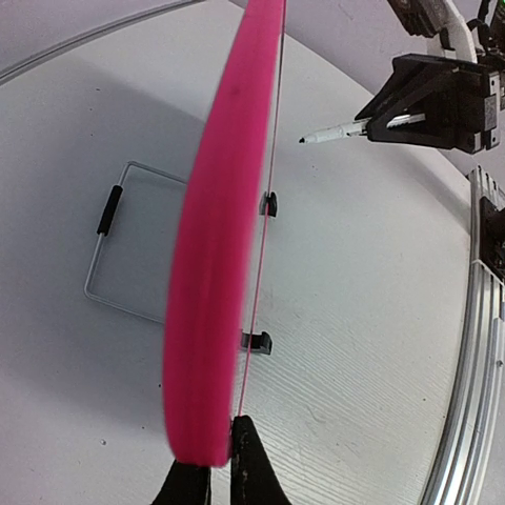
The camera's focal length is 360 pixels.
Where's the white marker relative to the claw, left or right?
right
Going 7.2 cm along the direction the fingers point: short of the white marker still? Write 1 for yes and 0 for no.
1
